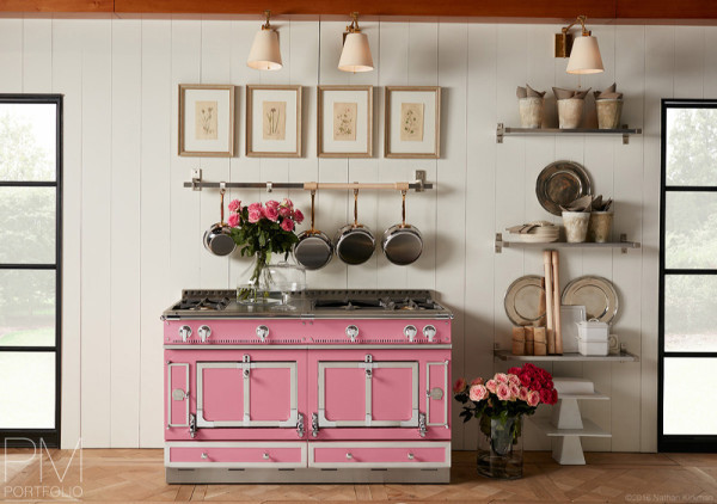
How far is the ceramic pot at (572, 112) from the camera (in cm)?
414.5
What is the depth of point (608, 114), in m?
4.156
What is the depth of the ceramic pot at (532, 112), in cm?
413.7
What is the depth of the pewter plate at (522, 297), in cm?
431.6
